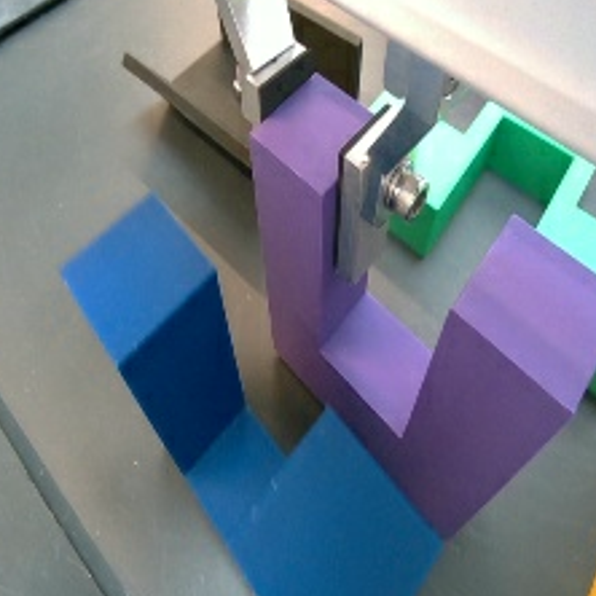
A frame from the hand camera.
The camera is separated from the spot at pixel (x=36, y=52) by 13.0 inches.
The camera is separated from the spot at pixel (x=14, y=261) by 9.5 inches.
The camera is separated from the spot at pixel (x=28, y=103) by 11.9 inches.
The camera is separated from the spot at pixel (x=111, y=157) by 10.9 inches.
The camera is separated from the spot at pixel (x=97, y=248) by 4.4 inches.
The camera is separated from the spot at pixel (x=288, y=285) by 6.4 inches.
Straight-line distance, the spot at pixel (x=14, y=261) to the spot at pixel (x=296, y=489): 9.1 inches.
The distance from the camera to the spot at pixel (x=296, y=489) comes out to 3.3 inches.
